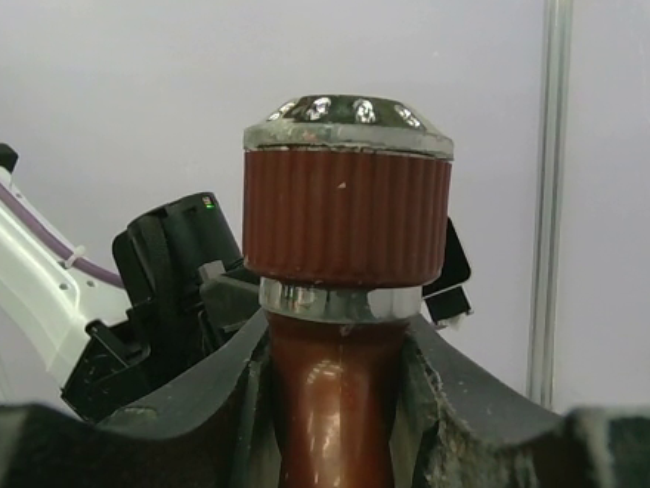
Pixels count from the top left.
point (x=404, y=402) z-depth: 0.102 m
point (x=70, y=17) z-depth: 0.701 m
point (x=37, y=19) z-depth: 0.690 m
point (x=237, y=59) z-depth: 0.769 m
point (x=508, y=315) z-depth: 0.966 m
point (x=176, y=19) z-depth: 0.739 m
